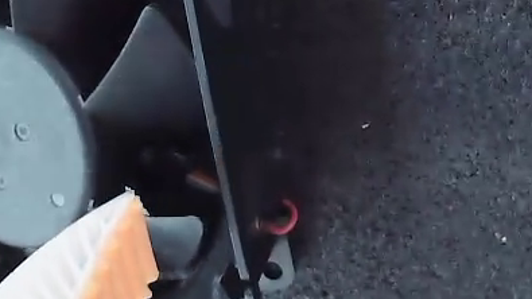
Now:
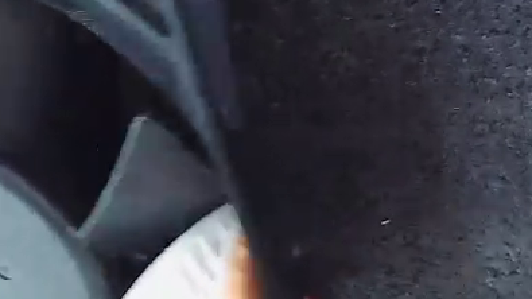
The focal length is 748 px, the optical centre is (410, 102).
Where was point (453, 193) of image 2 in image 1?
[426, 96]
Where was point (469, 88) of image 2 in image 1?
[435, 7]
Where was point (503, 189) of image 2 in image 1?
[463, 95]
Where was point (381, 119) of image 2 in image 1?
[368, 32]
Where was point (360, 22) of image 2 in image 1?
out of view
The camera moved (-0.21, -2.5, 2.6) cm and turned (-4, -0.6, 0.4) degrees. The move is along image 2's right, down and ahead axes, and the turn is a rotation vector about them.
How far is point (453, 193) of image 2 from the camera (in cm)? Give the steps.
Same point in image 1: (426, 96)
Lens distortion: small
Corrected for the turn = (426, 96) rotated by (4, 0.6, -0.4) degrees = (434, 44)
Shift in y = 44 - 193 = -149 px
Pixels from centre = 44 - 102 = -58 px
Depth = (focal length · move down - pixels from centre · move ahead) / shift = (748 · (-2.5) - (-58) · 2.6) / (-149) = (-1870 - (-150.8)) / (-149) = -1719.2 / (-149) = 11.5 cm
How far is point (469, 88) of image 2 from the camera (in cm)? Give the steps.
Same point in image 1: (435, 7)
Lens distortion: small
Corrected for the turn = (435, 7) rotated by (4, 0.6, -0.4) degrees = (442, -47)
Shift in y = -47 - 88 = -135 px
Pixels from centre = -47 - 102 = -149 px
Depth = (focal length · move down - pixels from centre · move ahead) / shift = (748 · (-2.5) - (-149) · 2.6) / (-135) = (-1870 - (-387.4)) / (-135) = -1482.6 / (-135) = 11.0 cm
